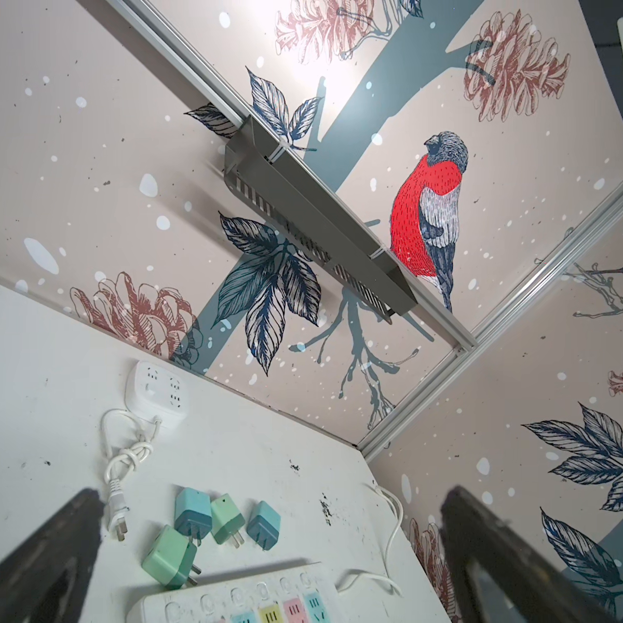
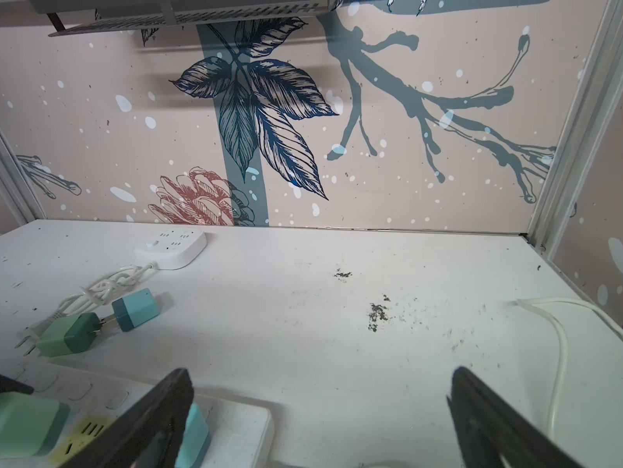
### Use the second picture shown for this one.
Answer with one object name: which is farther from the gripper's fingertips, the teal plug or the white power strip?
the white power strip

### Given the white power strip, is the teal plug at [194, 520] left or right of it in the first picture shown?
left

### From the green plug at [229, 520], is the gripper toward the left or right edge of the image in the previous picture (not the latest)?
right

